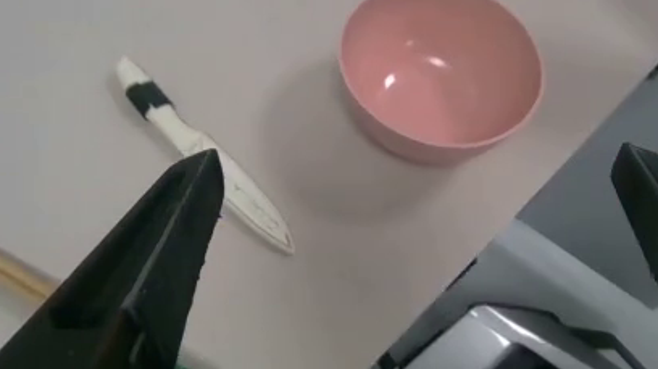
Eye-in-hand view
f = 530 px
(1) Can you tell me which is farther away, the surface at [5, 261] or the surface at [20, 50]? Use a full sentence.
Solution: Out of the surface at [5, 261] and the surface at [20, 50], the one further from the camera is the surface at [20, 50].
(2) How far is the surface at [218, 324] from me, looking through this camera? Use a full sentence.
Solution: Judging by eye, the surface at [218, 324] is 13.8 in from the camera.
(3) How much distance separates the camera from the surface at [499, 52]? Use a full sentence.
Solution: The z-distance from the camera to the surface at [499, 52] is 16.1 in.
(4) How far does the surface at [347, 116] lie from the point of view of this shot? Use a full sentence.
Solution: The surface at [347, 116] lies at roughly 16.9 in from the camera.
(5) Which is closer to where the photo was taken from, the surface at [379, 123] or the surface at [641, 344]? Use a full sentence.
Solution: Out of the surface at [379, 123] and the surface at [641, 344], closest to the camera is the surface at [379, 123].
